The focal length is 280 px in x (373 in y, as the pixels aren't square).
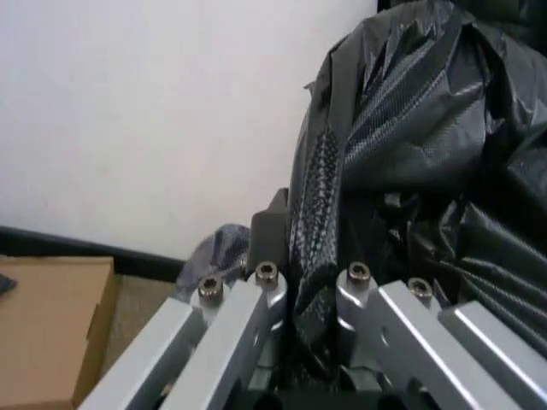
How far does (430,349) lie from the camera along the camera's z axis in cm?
6.3

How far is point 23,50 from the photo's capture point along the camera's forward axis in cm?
36.3

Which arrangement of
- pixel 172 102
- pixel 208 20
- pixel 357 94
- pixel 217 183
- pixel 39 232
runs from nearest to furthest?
pixel 357 94
pixel 208 20
pixel 172 102
pixel 217 183
pixel 39 232

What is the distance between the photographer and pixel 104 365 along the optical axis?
0.44 metres

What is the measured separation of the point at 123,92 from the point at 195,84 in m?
0.10

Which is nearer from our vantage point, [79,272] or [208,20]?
[208,20]

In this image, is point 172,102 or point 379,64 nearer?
point 379,64

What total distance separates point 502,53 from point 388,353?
128 millimetres

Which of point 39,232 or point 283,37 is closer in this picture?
point 283,37

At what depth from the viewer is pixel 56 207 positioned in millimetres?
478

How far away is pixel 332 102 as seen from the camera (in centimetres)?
11.2

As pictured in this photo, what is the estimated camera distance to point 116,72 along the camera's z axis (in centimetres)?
37.1

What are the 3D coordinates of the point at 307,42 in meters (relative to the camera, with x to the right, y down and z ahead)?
(0.045, -0.154, 0.344)

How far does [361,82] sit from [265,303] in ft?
0.29

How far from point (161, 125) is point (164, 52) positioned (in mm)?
79

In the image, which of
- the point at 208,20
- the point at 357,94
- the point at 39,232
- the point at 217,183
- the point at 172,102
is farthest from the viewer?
the point at 39,232

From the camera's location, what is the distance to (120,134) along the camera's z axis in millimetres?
411

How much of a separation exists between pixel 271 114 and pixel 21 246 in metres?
0.51

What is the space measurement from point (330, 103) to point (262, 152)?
0.30 meters

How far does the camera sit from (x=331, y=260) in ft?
0.31

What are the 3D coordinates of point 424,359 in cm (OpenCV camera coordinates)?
(3.6, 2.7, 6.4)

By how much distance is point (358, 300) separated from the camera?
8.6 centimetres

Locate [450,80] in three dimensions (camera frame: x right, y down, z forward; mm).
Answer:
(86, -45, 131)
